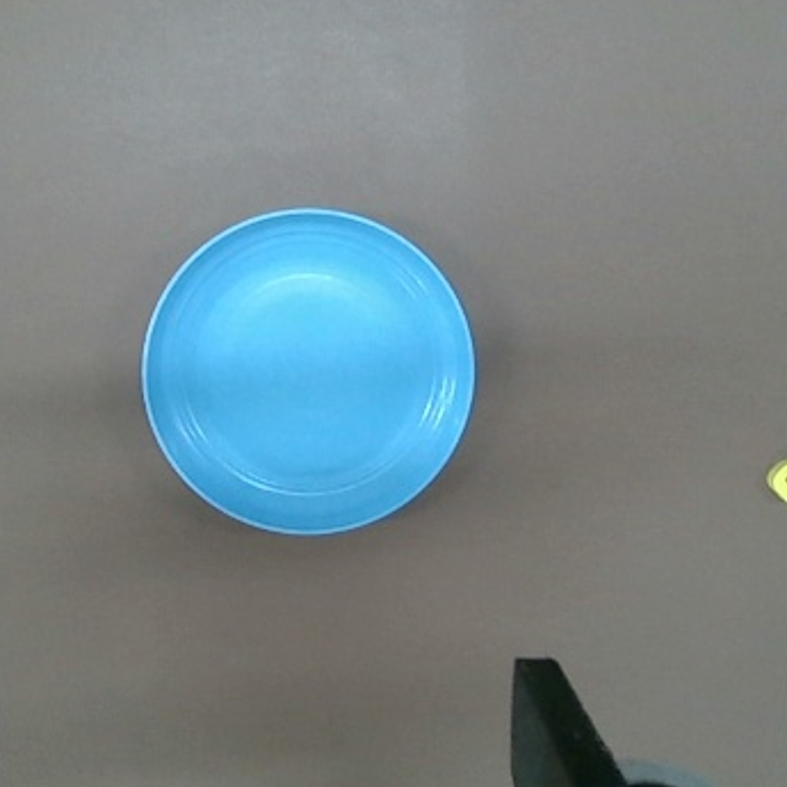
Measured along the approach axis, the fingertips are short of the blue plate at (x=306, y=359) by 38.2 centimetres.
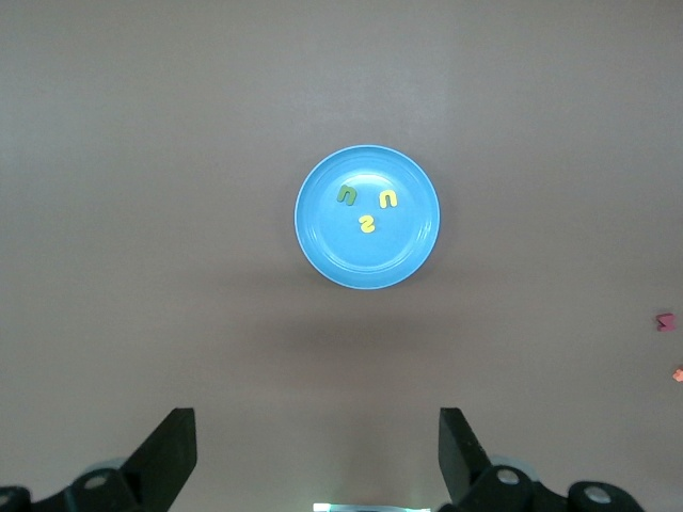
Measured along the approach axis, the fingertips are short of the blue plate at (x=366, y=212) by 42.6 centimetres.
